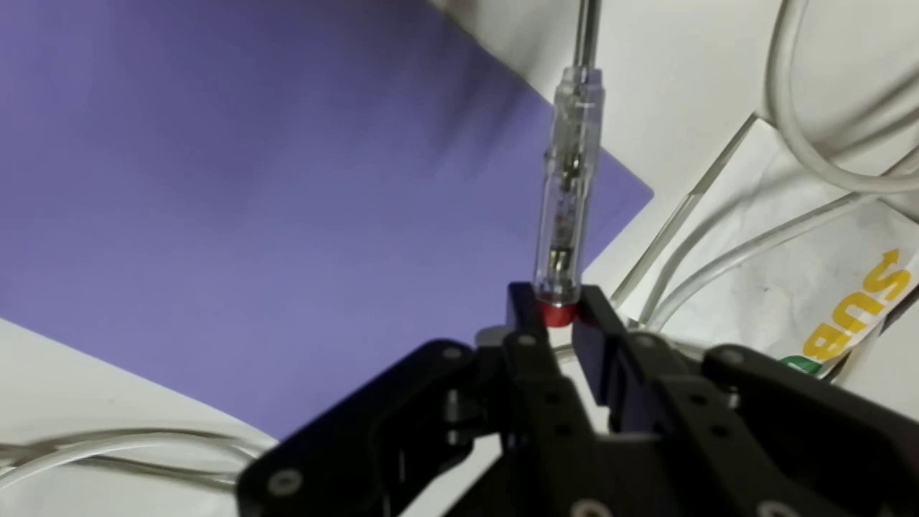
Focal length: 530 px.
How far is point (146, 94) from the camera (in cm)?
23.4
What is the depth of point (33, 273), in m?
0.266
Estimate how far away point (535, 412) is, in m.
0.094
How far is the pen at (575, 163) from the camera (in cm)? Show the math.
True span: about 1.5 cm
Endpoints: (546, 159), (596, 166)
Apparent span = sqrt((596 - 546)^2 + (166 - 159)^2) = 50 px
Depth = focal length * true span / apparent span = 530 * 1.5 / 50 = 15.9 cm
